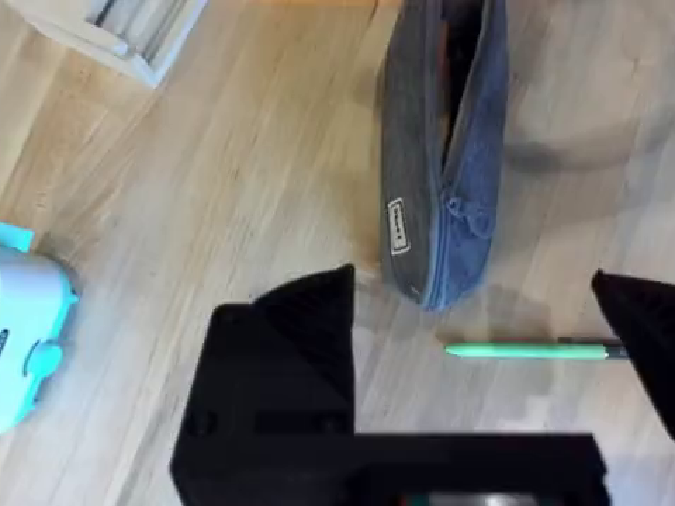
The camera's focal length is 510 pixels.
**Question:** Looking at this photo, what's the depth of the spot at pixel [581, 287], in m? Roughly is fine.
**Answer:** 0.38 meters

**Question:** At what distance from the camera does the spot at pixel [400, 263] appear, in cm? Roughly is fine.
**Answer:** 34 centimeters

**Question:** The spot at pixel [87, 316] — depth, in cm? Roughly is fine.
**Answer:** 41 centimeters

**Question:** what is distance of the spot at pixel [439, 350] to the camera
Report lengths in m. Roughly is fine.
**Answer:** 0.38 meters

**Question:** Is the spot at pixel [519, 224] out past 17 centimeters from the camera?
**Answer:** yes

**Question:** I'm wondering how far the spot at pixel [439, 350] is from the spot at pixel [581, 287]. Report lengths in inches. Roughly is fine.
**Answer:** 5 inches

